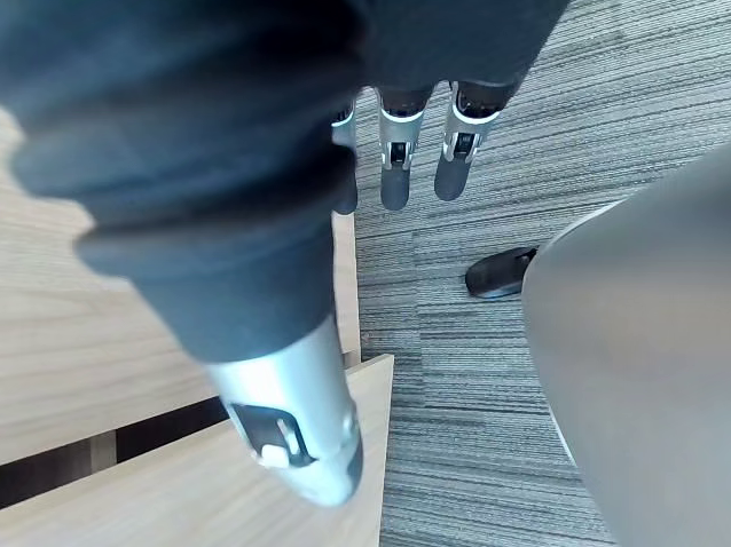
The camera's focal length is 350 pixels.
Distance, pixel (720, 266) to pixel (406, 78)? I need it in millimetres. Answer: 123 mm
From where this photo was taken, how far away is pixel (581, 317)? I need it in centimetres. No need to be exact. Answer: 16 cm
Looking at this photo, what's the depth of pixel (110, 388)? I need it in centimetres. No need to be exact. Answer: 21 cm
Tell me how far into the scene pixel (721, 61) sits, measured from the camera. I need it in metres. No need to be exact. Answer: 0.48 m
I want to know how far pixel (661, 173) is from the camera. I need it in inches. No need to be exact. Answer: 20 in
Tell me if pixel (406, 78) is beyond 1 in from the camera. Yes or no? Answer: Yes
